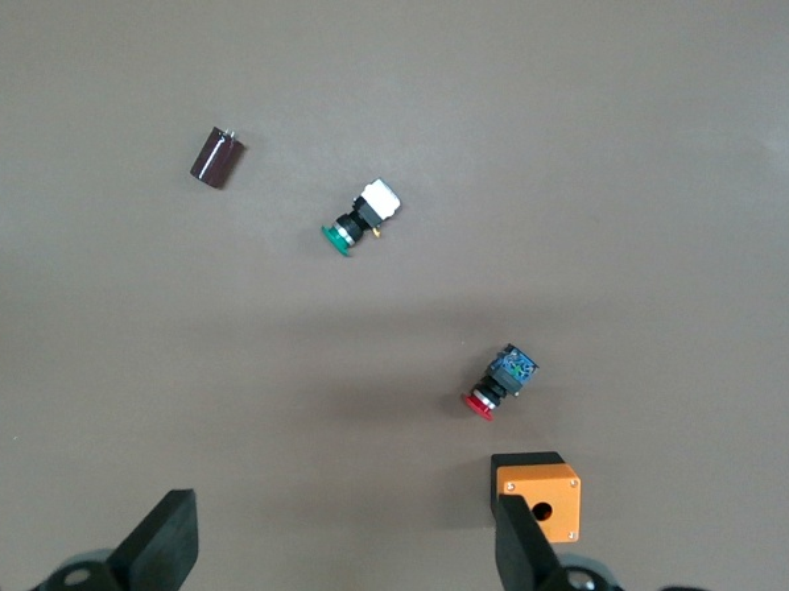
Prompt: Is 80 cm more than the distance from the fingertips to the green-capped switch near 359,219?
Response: Yes

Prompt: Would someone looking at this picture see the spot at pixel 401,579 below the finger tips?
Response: Yes.

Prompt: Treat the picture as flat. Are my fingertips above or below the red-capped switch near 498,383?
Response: In the picture, the fingertips are below the red-capped switch near 498,383.

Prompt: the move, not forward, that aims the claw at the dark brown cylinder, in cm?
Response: Approximately 14.5 cm to the left and 17.4 cm up.

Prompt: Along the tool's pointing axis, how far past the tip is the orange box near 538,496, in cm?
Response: Around 33.2 cm to go.

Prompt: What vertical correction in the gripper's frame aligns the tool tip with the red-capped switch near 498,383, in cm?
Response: The up/down move of the end effector in its own frame that lines it up with the red-capped switch near 498,383 is 5.1 cm down.

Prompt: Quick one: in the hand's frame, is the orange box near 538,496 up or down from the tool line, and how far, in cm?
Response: In the gripper's frame, the vertical correction needed to align with the orange box near 538,496 is 16.0 cm down.

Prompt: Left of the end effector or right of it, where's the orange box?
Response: right

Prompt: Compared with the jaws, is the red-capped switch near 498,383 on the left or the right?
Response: That's right.

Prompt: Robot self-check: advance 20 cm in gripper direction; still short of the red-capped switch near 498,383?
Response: Yes

